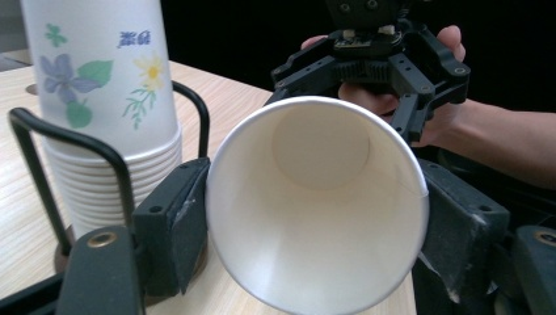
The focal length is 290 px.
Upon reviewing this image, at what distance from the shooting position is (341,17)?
203 millimetres

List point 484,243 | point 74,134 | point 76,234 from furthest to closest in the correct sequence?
point 76,234 > point 74,134 > point 484,243

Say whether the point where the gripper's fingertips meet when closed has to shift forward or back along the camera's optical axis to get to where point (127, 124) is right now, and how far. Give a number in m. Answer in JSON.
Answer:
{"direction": "forward", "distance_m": 0.026}

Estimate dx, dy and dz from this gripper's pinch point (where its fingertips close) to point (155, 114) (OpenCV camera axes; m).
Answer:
(-0.074, -0.030, 0.035)

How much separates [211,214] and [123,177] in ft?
0.245

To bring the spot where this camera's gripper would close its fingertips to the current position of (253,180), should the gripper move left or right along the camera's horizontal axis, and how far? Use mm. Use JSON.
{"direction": "left", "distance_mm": 18}

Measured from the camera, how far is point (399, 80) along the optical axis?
7.04 inches

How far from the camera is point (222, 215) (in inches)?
3.39

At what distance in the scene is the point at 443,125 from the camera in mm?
264

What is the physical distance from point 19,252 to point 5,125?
0.196 meters

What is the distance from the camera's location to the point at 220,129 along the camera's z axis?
0.415 m

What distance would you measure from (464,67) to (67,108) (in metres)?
0.206

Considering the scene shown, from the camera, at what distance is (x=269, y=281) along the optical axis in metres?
0.088

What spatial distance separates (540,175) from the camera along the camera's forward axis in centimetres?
30.8

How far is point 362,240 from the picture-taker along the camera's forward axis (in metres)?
0.095

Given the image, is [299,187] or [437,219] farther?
[299,187]

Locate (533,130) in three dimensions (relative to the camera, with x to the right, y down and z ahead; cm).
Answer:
(26.0, -2.8, 28.8)

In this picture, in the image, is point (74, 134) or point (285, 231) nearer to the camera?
point (285, 231)

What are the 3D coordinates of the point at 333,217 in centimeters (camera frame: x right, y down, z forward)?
(2.1, 2.2, 10.6)

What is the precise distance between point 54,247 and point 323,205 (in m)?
0.221

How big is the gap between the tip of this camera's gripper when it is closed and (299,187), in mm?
7

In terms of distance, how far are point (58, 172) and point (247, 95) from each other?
0.415 metres

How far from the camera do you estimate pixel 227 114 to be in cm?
45.6

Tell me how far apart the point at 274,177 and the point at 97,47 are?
0.305 feet

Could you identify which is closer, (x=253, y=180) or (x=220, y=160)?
(x=220, y=160)

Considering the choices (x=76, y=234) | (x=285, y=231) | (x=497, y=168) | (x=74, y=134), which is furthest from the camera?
(x=497, y=168)

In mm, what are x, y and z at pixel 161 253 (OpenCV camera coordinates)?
(-27, 22, 65)
